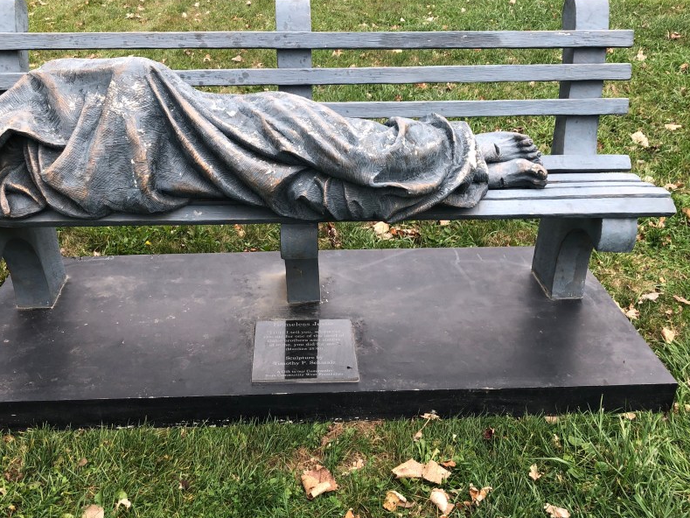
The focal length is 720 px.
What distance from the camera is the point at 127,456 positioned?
274 cm

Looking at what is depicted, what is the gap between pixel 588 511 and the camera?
8.41ft

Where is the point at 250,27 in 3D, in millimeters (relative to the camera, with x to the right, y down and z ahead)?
(-984, -2409, 7405)

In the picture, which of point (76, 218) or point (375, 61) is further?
point (375, 61)

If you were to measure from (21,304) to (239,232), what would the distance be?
1382 millimetres

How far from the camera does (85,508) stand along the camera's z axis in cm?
255

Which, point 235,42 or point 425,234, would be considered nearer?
point 235,42

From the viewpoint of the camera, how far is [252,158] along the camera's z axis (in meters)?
2.67

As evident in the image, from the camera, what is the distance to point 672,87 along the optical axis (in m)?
5.74

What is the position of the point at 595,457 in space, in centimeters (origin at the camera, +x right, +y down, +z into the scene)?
(94, 75, 277)

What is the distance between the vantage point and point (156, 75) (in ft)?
8.68

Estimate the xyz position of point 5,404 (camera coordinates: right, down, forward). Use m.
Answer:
(-1.33, 0.57, 2.79)

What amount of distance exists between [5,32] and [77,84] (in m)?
0.65

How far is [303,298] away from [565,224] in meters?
1.23

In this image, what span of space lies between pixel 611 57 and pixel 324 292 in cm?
413

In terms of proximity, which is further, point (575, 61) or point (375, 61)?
point (375, 61)

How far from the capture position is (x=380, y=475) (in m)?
2.71

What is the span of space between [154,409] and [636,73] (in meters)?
4.96

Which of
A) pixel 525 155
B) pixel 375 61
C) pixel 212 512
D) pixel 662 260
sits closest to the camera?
pixel 212 512

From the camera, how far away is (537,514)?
2553 millimetres

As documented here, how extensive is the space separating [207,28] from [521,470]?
236 inches

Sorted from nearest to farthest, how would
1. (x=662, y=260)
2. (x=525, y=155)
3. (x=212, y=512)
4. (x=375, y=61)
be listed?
(x=212, y=512) → (x=525, y=155) → (x=662, y=260) → (x=375, y=61)

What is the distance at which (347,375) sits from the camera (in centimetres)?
294
